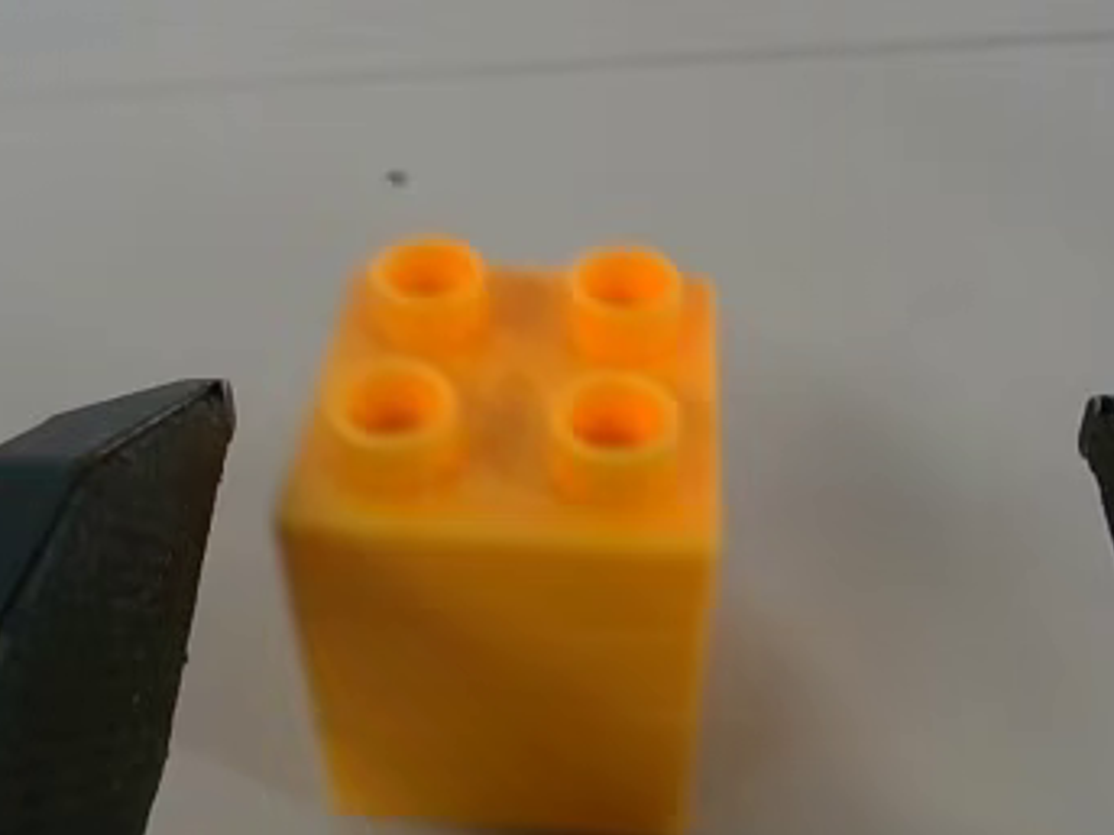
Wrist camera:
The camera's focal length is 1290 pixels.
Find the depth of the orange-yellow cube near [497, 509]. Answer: 9.9 centimetres
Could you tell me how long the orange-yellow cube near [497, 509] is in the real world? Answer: 5.2 centimetres
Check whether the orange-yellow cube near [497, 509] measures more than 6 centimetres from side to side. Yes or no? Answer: no
